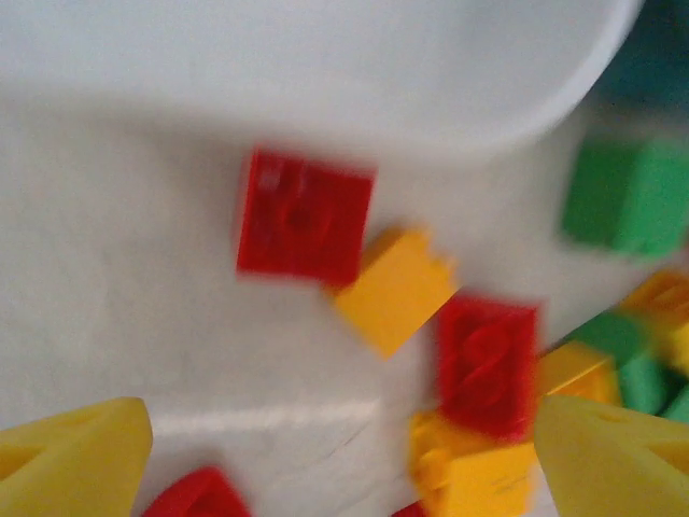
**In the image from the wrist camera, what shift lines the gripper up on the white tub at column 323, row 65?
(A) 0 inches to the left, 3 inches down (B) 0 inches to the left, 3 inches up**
B

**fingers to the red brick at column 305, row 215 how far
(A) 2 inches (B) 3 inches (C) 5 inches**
A

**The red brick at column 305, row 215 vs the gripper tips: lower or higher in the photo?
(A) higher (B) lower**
A

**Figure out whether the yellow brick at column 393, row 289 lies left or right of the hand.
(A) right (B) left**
A

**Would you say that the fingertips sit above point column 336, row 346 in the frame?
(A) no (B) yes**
A

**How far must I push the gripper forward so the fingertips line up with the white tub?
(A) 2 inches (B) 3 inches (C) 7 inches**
B

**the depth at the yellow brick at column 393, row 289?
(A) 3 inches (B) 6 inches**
B

